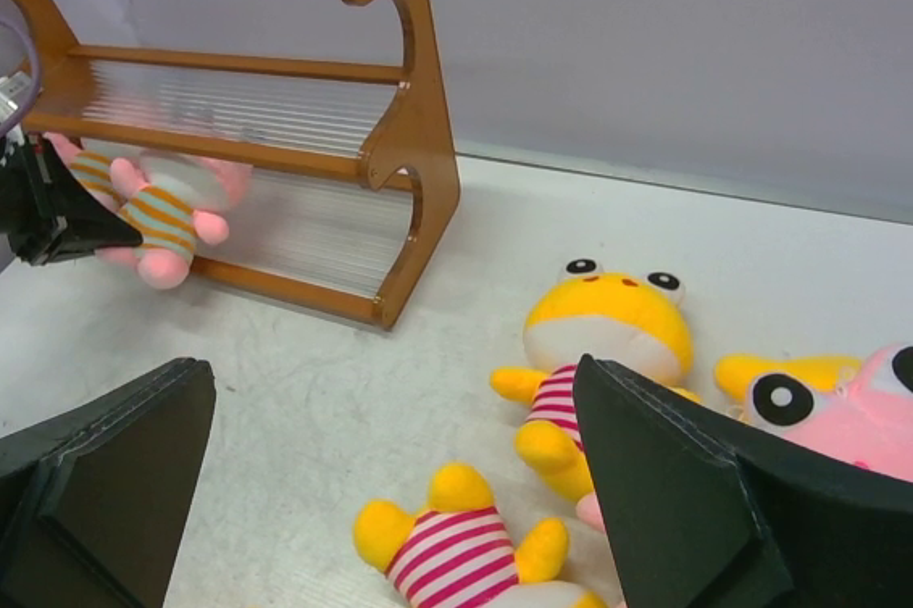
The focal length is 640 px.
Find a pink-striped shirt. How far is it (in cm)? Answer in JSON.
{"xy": [455, 563], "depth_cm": 37.9}
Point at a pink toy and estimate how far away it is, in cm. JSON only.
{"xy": [857, 423], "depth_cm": 30.5}
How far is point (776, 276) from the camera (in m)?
0.537
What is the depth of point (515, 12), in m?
0.596
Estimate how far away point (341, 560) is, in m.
0.462
